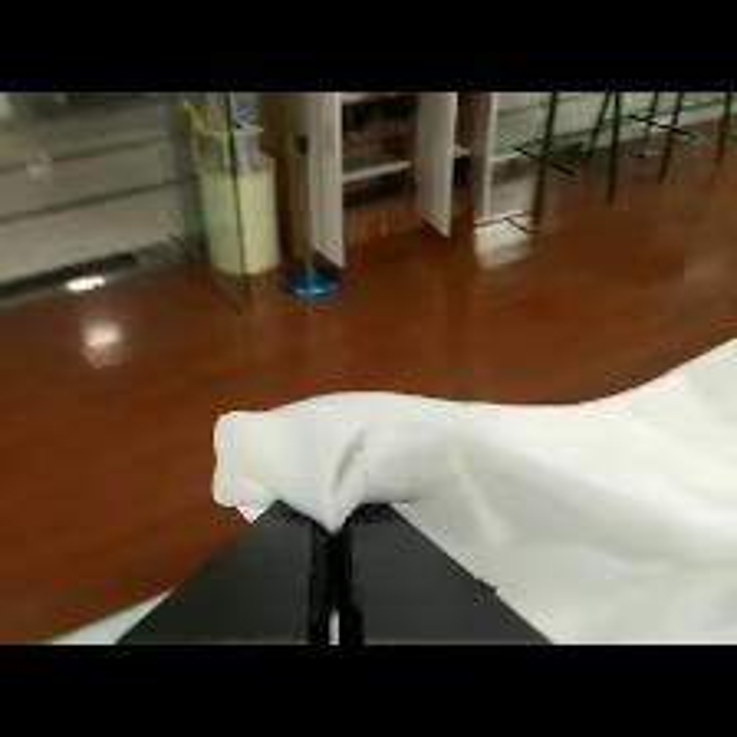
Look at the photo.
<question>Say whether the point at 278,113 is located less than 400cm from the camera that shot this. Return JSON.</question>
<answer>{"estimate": true}</answer>
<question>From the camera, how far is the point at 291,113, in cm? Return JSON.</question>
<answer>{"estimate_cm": 229.0}</answer>
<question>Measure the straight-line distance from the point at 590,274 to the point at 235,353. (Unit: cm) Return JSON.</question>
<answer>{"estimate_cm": 114.6}</answer>
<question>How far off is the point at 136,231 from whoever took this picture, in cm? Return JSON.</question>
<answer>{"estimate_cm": 250.4}</answer>
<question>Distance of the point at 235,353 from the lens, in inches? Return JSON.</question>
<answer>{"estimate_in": 82.9}</answer>
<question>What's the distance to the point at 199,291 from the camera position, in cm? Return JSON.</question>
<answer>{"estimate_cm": 237.9}</answer>
